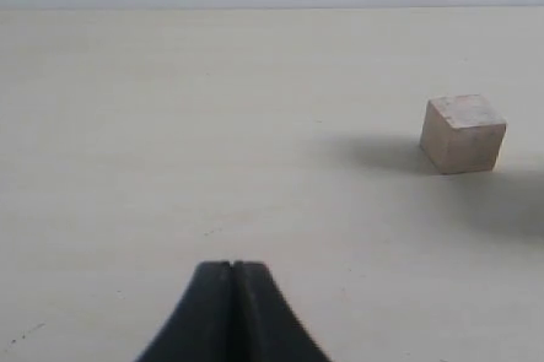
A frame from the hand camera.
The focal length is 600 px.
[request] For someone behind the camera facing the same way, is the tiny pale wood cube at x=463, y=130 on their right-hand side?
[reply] yes
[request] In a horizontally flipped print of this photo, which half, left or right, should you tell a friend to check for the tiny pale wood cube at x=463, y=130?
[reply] left
